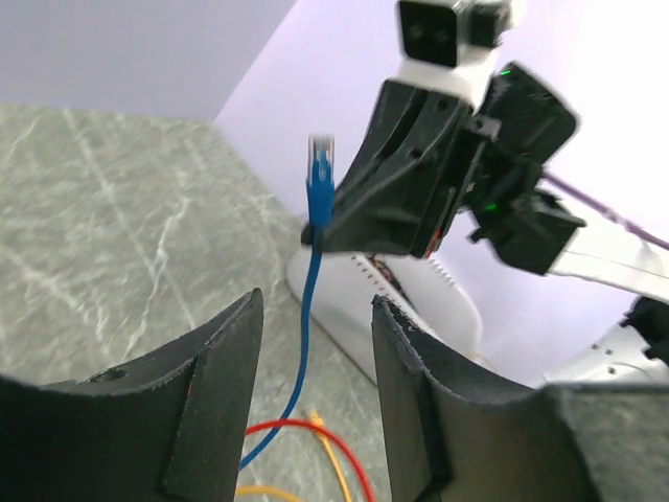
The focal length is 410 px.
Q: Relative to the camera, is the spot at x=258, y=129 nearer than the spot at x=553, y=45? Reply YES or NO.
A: NO
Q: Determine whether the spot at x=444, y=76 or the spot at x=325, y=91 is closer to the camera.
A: the spot at x=444, y=76
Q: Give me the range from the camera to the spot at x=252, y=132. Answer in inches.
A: 34.8 in
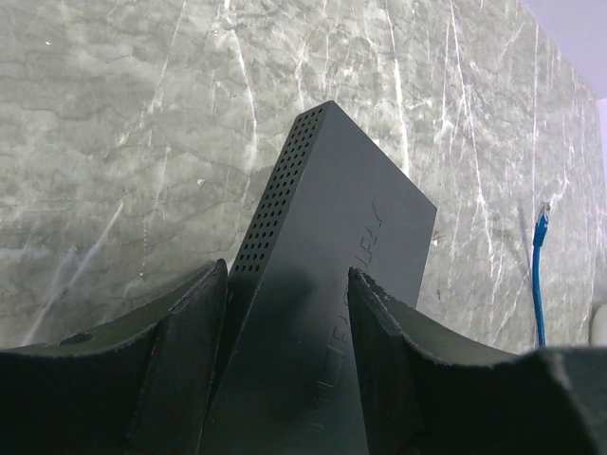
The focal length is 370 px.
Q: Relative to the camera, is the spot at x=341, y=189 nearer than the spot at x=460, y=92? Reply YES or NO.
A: YES
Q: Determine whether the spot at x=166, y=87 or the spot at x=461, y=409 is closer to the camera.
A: the spot at x=461, y=409
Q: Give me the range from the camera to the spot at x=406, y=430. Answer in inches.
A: 2.7 in
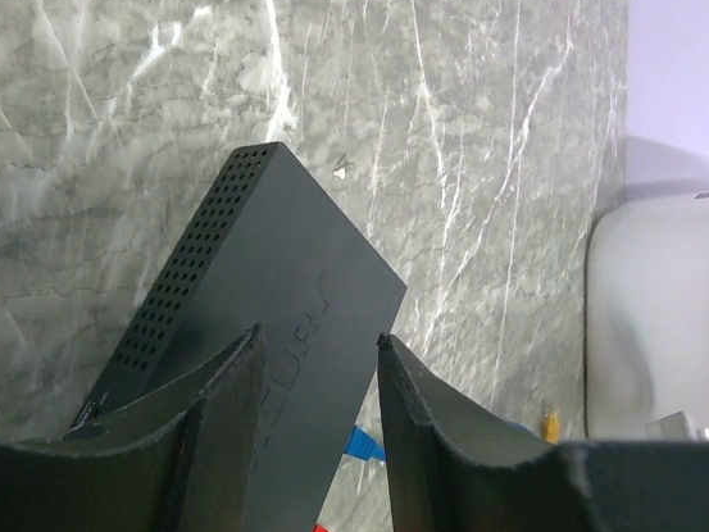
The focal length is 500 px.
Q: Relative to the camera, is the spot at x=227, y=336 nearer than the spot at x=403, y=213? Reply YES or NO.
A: YES
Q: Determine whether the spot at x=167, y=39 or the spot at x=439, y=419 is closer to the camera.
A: the spot at x=439, y=419
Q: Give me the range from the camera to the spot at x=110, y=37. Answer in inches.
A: 5.9 in
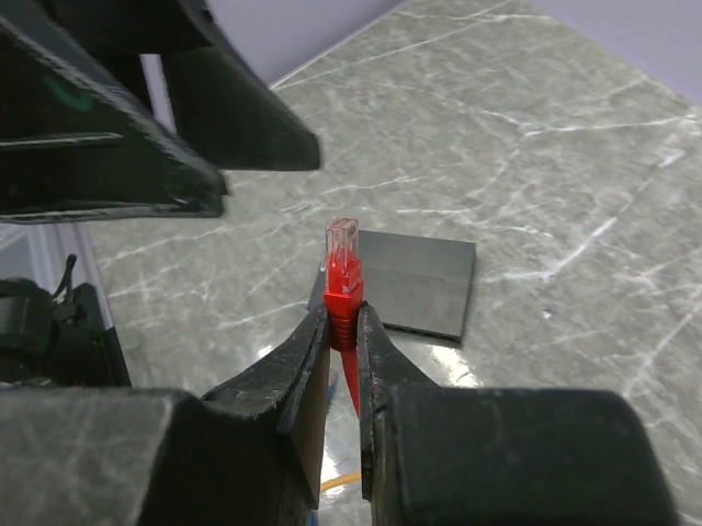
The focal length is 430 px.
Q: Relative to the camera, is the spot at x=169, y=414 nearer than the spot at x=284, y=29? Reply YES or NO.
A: YES
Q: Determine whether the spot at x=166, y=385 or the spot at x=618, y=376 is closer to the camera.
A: the spot at x=618, y=376
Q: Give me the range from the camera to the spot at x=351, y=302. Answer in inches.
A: 5.3 in
